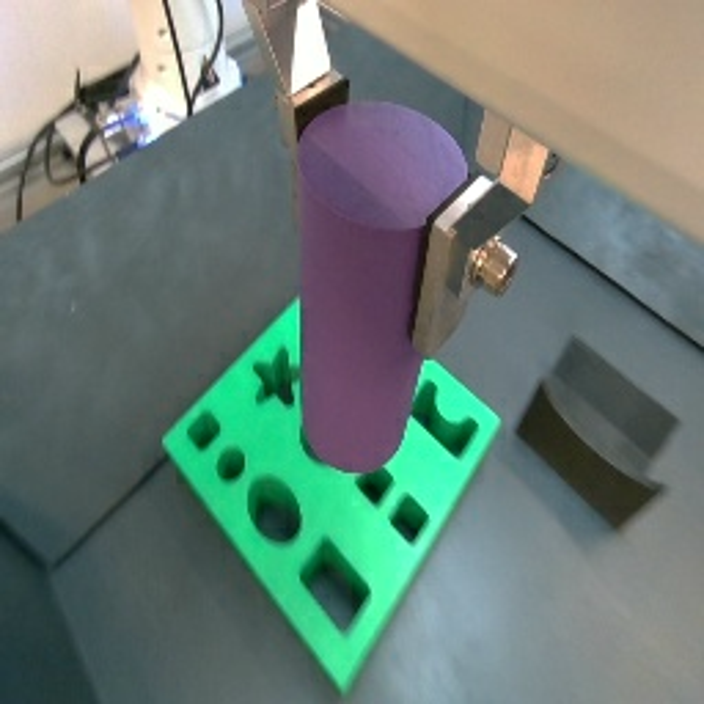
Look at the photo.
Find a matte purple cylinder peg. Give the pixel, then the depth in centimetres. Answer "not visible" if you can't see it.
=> (367,279), 11.7 centimeters
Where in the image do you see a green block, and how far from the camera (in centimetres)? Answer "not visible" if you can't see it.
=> (331,493), 38.8 centimeters
